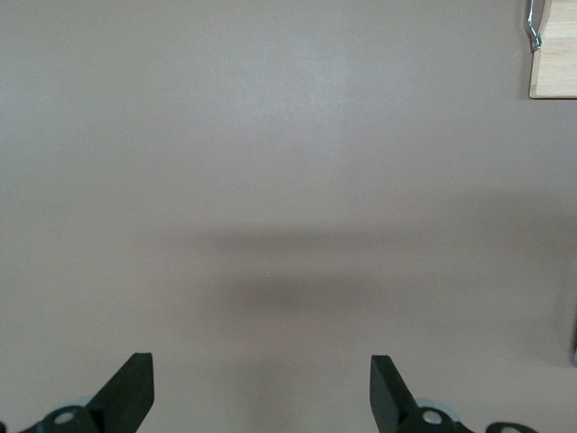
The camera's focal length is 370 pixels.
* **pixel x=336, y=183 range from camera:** 54 cm
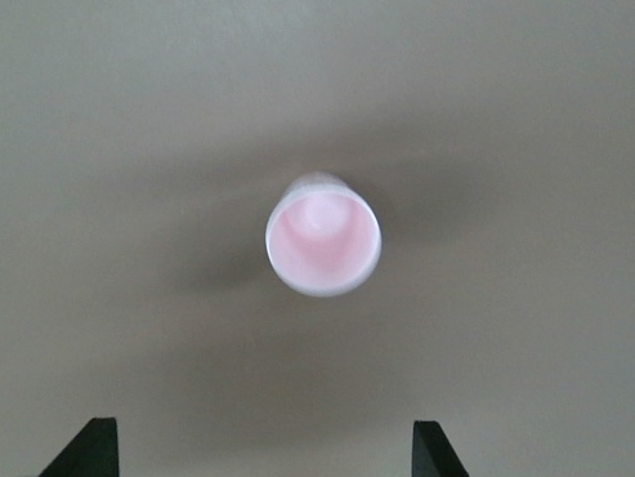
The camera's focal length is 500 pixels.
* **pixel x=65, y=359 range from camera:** 44 cm
